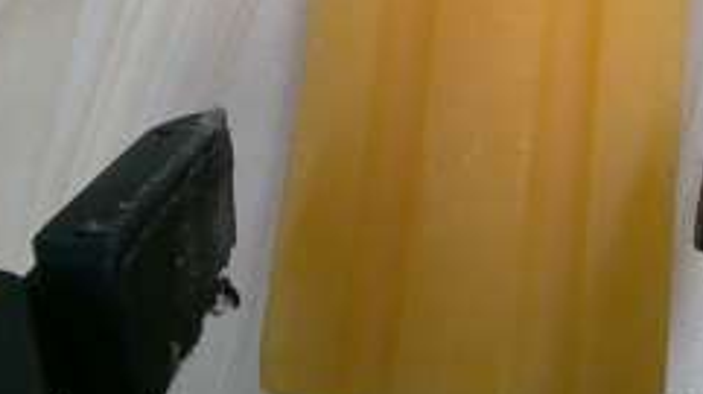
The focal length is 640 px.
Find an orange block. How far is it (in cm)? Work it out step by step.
Position in the image: (479, 153)
Endpoints: (296, 125), (673, 163)
Apparent span = sqrt((673 - 296)**2 + (163 - 125)**2) = 379 px
Actual span ~ 6.7 cm
Distance = focal length * actual span / apparent span = 640 * 6.7 / 379 = 11.3 cm
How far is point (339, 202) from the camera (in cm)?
11.5
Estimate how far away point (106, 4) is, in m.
0.166
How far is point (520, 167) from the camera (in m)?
0.111
